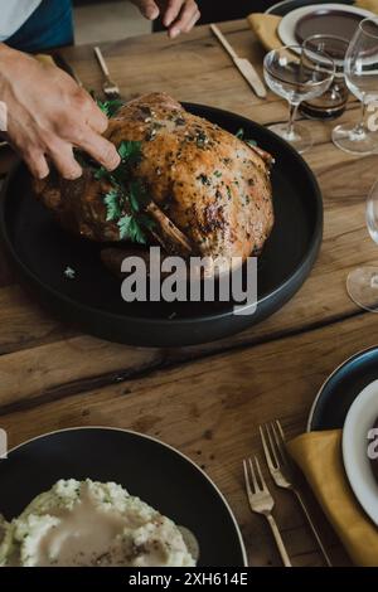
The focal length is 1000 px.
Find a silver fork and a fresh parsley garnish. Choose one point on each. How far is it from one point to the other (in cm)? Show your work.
Silver fork: at (285, 471), depth ≈ 107.0 cm
Fresh parsley garnish: at (126, 195), depth ≈ 120.2 cm
Difference in the image plane ≈ 35.6 cm
Depth difference = 120.2 - 107.0 = 13.2 cm
Straight-line distance = √(difference in the image plane² + depth difference²) = √(35.6² + 13.2²) = 38.0 cm
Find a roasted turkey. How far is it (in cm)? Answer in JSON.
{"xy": [175, 184], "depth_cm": 118.7}
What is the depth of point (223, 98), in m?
1.524
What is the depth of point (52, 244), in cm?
125.6
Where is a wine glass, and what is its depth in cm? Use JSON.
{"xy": [297, 86], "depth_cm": 142.8}
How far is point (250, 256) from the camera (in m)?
1.236
